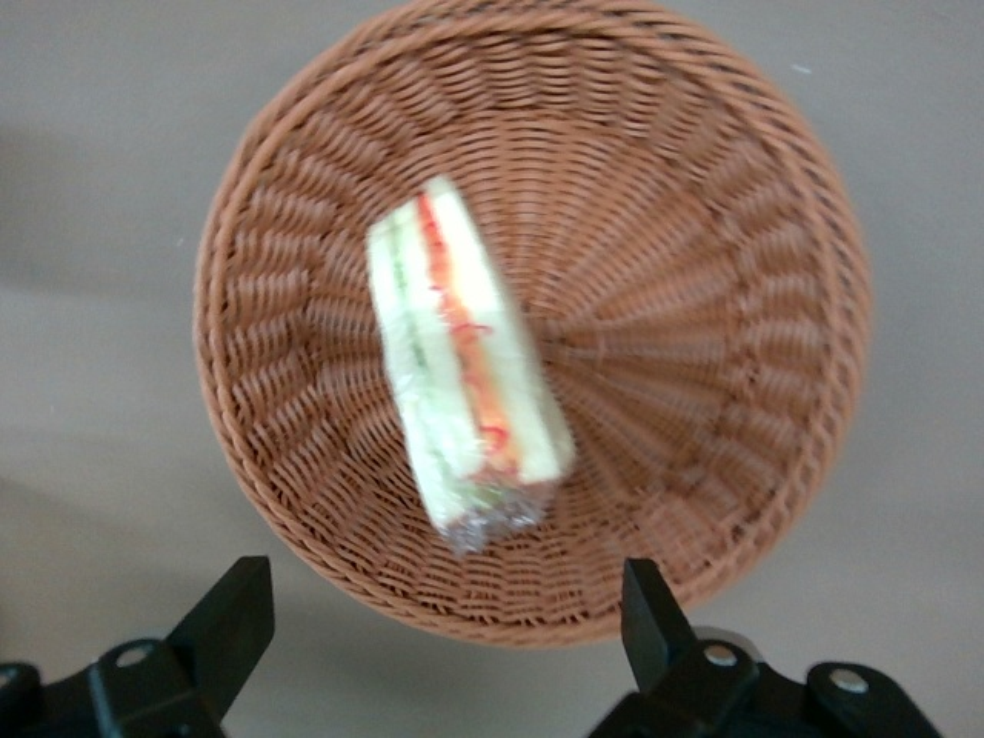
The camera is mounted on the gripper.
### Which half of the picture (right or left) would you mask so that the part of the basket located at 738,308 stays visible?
left

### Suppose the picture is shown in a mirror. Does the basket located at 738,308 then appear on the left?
yes

